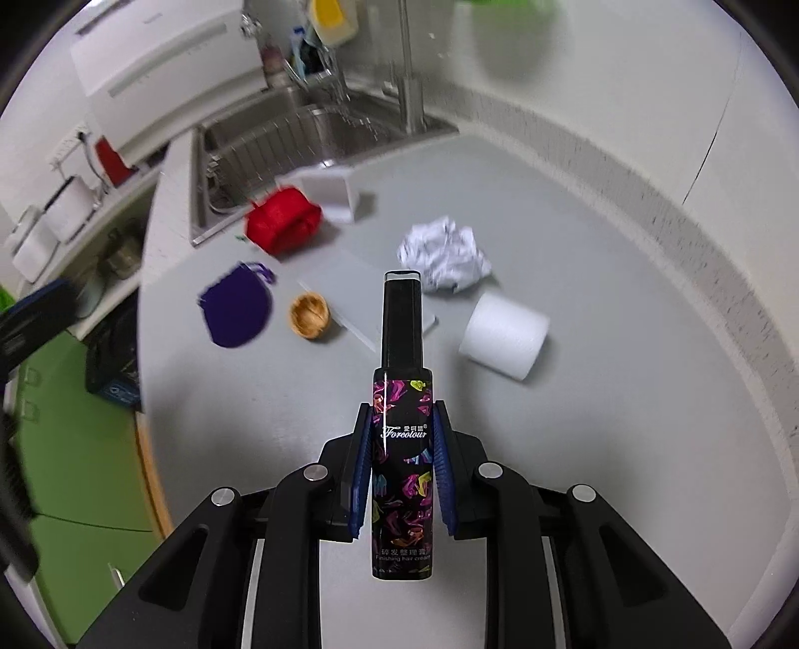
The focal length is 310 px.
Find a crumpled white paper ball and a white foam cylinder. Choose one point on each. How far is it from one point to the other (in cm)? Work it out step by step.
Crumpled white paper ball: at (445, 252), depth: about 19.9 cm
White foam cylinder: at (505, 337), depth: about 16.9 cm
Difference in the image plane: about 6.4 cm
Depth difference = 19.9 - 16.9 = 3.0 cm
Distance = sqrt(difference in the image plane^2 + depth difference^2) = sqrt(6.4^2 + 3.0^2) = 7.1 cm
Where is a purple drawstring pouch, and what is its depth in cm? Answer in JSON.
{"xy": [235, 312], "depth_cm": 23.3}
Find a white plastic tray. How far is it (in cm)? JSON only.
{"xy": [327, 192], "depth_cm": 26.9}
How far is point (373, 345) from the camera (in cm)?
21.5
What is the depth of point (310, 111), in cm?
49.6
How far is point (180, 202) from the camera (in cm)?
36.4
